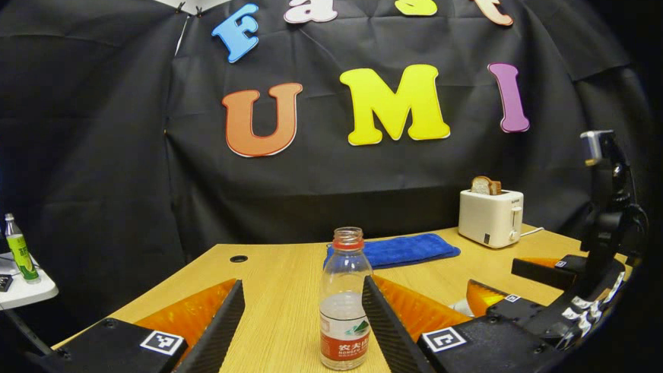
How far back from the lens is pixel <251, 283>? 469 mm
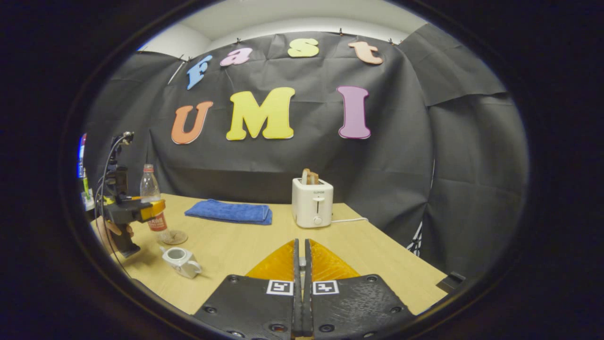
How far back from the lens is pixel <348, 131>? 667 mm
